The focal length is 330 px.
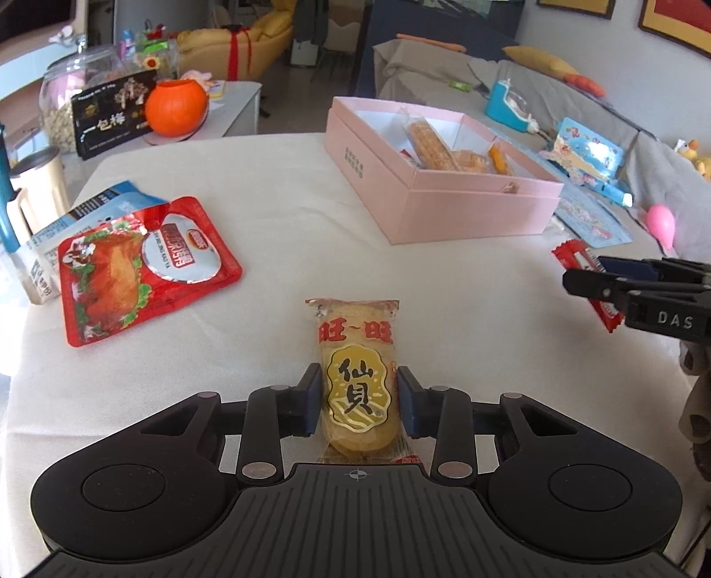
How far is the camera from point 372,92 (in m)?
1.808

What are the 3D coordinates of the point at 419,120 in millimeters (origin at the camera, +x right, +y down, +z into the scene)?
(75, -207, 354)

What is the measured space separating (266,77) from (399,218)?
334.6 cm

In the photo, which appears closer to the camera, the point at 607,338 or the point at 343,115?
the point at 607,338

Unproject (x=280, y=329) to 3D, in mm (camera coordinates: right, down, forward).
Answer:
(-44, 21, 189)

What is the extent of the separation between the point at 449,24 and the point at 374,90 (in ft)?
2.150

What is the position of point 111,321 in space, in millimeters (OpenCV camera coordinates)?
(-146, 17, 159)

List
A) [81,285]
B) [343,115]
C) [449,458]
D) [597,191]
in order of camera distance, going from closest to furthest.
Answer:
1. [449,458]
2. [81,285]
3. [343,115]
4. [597,191]

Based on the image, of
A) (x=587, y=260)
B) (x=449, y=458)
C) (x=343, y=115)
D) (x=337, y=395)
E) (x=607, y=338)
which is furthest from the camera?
(x=343, y=115)

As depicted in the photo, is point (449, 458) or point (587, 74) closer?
point (449, 458)

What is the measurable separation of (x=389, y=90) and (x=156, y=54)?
1.294 meters

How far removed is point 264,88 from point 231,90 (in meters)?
1.789

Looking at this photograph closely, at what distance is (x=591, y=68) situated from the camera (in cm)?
107.1

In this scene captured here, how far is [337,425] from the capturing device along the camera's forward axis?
125 mm

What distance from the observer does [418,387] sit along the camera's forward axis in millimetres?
111

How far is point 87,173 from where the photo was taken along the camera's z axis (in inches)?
19.06

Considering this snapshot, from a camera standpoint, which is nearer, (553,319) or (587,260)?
(587,260)

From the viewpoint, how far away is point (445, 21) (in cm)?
142.9

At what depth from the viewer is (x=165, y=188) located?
270 millimetres

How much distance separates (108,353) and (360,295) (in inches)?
6.47

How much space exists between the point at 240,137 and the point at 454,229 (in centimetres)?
28.7

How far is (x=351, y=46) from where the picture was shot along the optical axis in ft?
7.862

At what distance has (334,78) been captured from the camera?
2.994 m
